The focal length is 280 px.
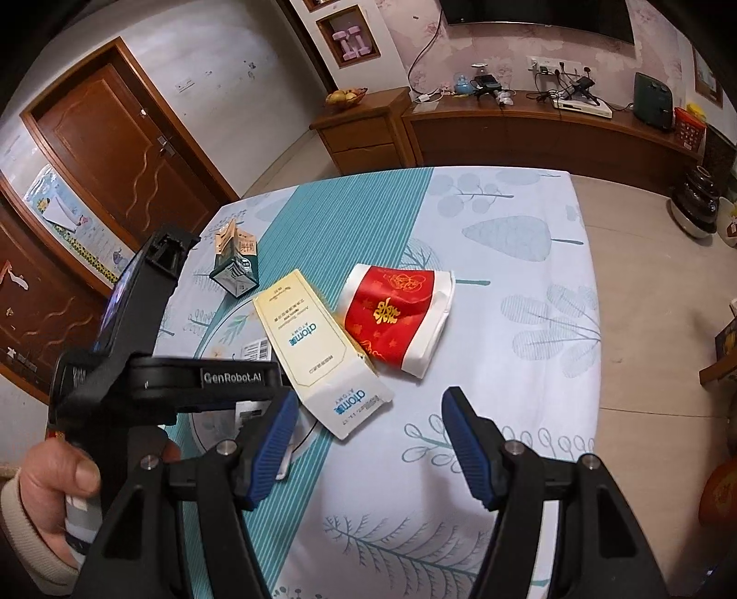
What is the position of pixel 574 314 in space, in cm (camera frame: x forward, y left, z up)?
(17.1, -15.3, 0.2)

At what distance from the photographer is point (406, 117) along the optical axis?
3.859 ft

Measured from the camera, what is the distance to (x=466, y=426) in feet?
0.277

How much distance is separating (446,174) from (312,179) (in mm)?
1875

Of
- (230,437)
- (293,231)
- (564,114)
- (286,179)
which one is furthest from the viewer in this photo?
(286,179)

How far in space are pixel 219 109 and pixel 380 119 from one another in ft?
5.006

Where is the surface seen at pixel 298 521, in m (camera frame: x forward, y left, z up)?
(0.165, 0.053, -0.152)

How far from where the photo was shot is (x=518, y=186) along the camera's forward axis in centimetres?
25.3

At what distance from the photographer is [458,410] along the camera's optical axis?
0.304ft

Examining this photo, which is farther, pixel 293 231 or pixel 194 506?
pixel 293 231

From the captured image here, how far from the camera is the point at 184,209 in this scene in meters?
1.732

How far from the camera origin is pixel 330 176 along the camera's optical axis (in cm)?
179.7

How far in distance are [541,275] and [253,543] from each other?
1.065 feet

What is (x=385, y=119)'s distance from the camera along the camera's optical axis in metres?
1.125

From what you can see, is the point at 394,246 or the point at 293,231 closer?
the point at 394,246

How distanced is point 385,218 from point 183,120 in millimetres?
2213

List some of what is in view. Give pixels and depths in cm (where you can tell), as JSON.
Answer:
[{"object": "door", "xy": [125, 138]}, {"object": "wooden cabinet", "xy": [529, 134], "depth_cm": 97.9}, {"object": "red cup", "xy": [396, 314], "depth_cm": 19.4}, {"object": "yellow carton", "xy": [304, 332], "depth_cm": 19.8}]

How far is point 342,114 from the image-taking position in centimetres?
118.5
